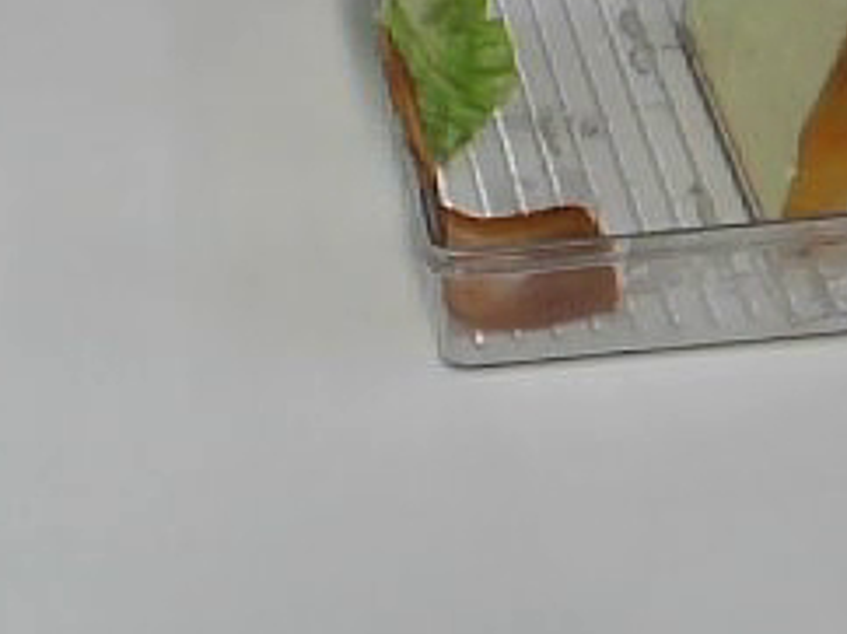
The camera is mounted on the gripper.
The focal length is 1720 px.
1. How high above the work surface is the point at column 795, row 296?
about 0.6 in
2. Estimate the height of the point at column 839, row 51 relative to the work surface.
about 2.8 in
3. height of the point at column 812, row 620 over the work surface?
about 0.0 in
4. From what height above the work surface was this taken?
about 14.1 in
